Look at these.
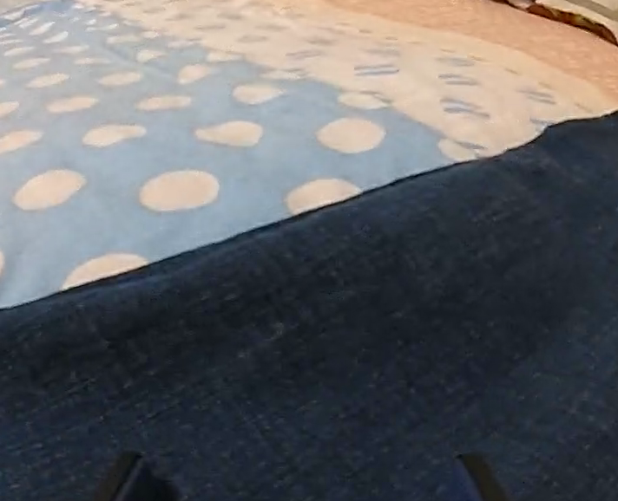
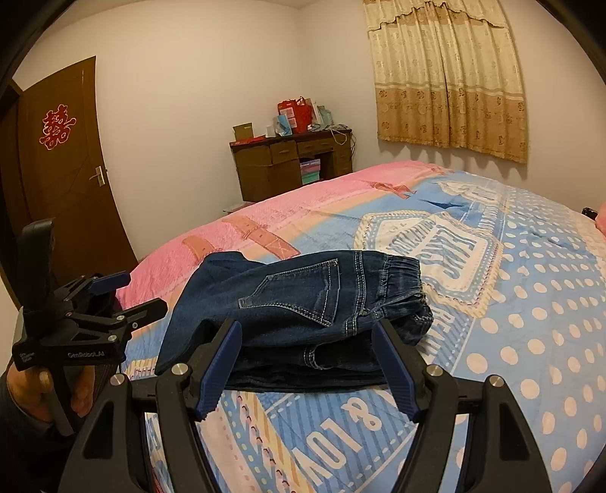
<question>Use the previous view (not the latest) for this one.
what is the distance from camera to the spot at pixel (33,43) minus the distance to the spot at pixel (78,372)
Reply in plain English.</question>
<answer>The spot at pixel (33,43) is farther by 33.8 centimeters.</answer>
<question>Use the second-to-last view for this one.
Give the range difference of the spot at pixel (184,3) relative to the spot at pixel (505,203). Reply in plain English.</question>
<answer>39.6 centimeters behind.</answer>
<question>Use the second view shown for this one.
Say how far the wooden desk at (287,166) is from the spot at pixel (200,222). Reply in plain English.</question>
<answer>It comes to 99.2 centimeters.</answer>
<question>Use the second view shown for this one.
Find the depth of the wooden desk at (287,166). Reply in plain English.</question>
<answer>About 188.8 centimeters from the camera.</answer>
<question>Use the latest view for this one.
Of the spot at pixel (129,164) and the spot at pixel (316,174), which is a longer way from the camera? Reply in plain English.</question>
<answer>Farther: the spot at pixel (316,174)</answer>
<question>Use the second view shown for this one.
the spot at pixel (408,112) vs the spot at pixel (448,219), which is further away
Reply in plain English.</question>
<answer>The spot at pixel (408,112) is more distant.</answer>
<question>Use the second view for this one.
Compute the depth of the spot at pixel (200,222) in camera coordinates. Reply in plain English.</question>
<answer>208.7 centimeters, roughly.</answer>
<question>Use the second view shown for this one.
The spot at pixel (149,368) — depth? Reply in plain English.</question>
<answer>26.9 centimeters or so.</answer>
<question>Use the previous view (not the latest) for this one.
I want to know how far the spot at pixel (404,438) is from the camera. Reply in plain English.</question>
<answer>Close to 12.2 centimeters.</answer>
